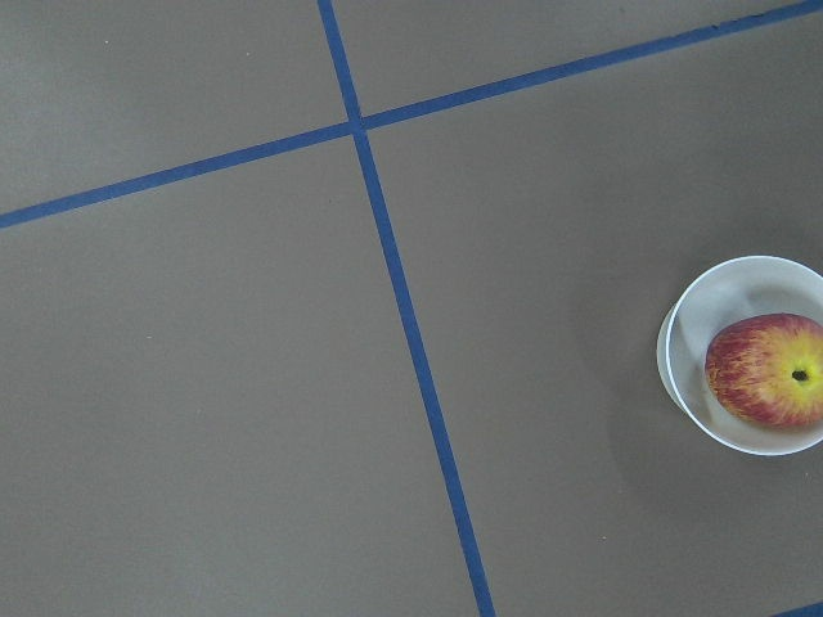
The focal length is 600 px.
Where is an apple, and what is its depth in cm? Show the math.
Location: (764, 360)
Endpoints: (763, 315), (763, 424)
Span in the image = 424 − 315 = 109 px
Real span ≈ 6.4 cm
Distance from the camera = focal length × real span ÷ span in the image = 600 × 6.4 ÷ 109 = 35.2 cm
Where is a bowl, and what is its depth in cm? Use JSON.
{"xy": [750, 286], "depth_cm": 39.6}
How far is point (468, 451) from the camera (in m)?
0.400
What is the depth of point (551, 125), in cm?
42.1
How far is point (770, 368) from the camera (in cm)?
33.6
